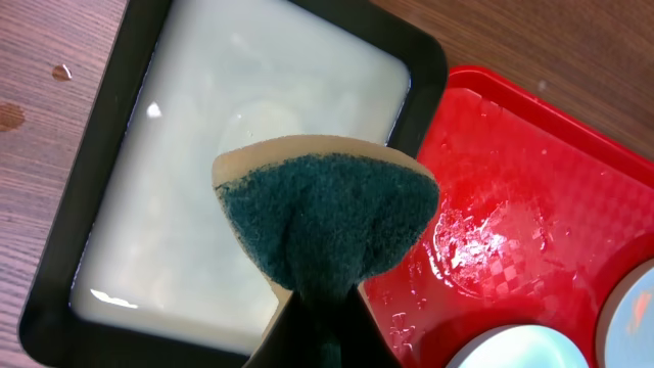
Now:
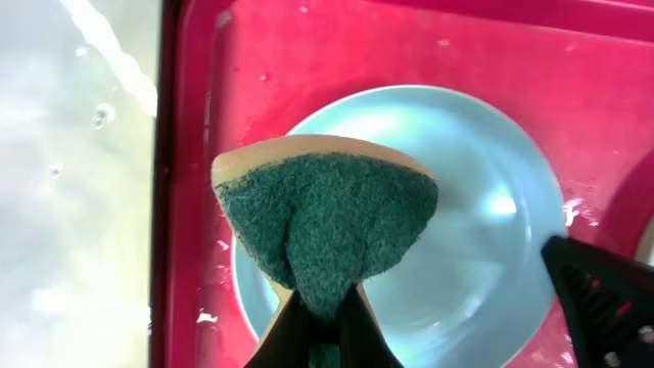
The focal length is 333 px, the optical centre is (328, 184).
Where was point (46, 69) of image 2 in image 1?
[309, 98]
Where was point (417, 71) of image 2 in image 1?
[525, 165]
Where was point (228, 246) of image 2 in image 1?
hidden
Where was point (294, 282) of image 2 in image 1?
on the gripper
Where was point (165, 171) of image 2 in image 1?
hidden
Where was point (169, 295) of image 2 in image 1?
hidden
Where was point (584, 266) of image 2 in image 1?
moved
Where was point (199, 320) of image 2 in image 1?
hidden
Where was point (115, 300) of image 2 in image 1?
hidden
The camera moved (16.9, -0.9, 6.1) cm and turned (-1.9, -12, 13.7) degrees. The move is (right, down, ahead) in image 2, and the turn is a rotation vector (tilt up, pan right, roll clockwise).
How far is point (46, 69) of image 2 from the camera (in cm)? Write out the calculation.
Same point in image 1: (309, 98)
Lens distortion: small
Corrected for the turn = (309, 98) rotated by (1.9, 12, -13.7) degrees = (357, 85)
Shift in x = 357 − 46 = 311 px
Pixels from centre = 357 − 328 = 29 px
Depth = (focal length × move right − pixels from centre × move ahead) / shift = (333 × 16.9 − 29 × 6.1) / 311 = (5627.7 − 176.9) / 311 = 5450.8 / 311 = 17.5 cm
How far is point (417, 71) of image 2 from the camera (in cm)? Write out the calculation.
Same point in image 1: (525, 165)
Lens distortion: small
Corrected for the turn = (525, 165) rotated by (1.9, 12, -13.7) degrees = (621, 86)
Shift in x = 621 − 417 = 204 px
Pixels from centre = 621 − 328 = 293 px
Depth = (focal length × move right − pixels from centre × move ahead) / shift = (333 × 16.9 − 293 × 6.1) / 204 = (5627.7 − 1787.3) / 204 = 3840.4 / 204 = 18.8 cm
